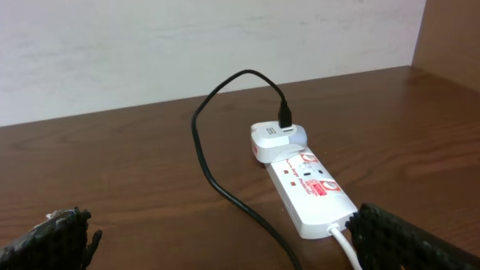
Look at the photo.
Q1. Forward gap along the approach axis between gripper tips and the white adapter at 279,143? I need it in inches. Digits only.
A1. 9.1

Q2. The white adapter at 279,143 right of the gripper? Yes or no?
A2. yes

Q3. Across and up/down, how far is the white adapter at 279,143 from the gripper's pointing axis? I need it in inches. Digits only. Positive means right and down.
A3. [3.2, 3.1]

